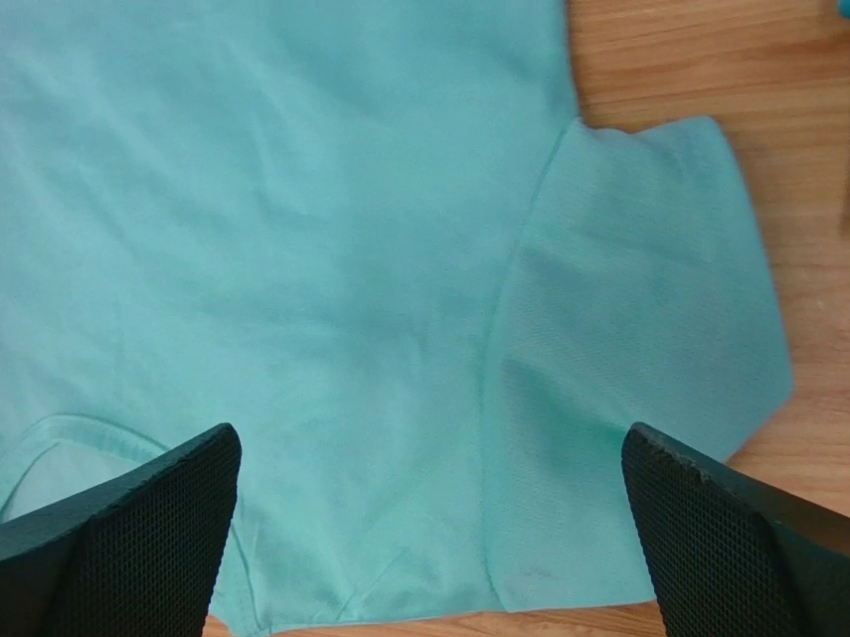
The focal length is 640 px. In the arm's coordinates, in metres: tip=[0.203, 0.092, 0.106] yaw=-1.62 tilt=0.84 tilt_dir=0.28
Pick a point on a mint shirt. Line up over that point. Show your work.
Mint shirt: pixel (270, 217)
Going straight down, the gripper lands at: (527, 376)
Offset right in the picture: about -0.109 m
Offset up in the picture: about 0.065 m
Picture right, in the arm's axes = (cos(yaw), sin(yaw)) = (cos(-1.62), sin(-1.62)) = (-0.049, -0.999)
Picture up, in the arm's axes = (-sin(yaw), cos(yaw)) = (0.999, -0.049)
Move = offset right * picture right + offset up * picture up = -0.109 * (-0.049, -0.999) + 0.065 * (0.999, -0.049) = (0.070, 0.106) m
Goal = tip + move = (0.203, 0.092) + (0.070, 0.106) = (0.273, 0.198) m
Length of the move = sqrt(0.070^2 + 0.106^2) = 0.127 m
Already lined up (within 0.02 m)? 0.127 >= 0.02, so no
